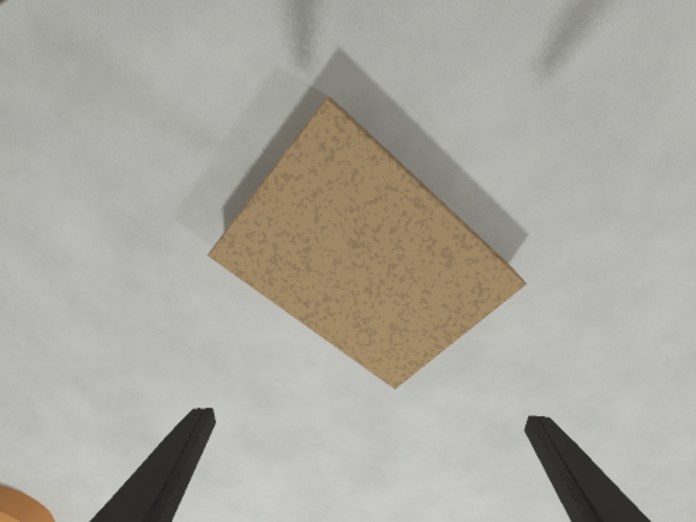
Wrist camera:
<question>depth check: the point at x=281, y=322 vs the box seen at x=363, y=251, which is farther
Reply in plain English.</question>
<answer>Probably the point at x=281, y=322.</answer>
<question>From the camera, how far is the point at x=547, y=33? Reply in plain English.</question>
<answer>That's 152 mm.</answer>
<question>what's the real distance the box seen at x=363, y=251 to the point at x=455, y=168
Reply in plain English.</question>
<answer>approx 65 mm</answer>
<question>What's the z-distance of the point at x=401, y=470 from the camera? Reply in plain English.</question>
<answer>Somewhere near 276 mm.</answer>
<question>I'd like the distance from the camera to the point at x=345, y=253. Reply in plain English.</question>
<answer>It's about 173 mm away.</answer>
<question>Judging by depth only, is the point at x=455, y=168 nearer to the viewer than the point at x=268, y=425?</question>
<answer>Yep.</answer>
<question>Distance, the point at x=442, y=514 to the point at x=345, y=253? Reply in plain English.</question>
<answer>267 mm</answer>
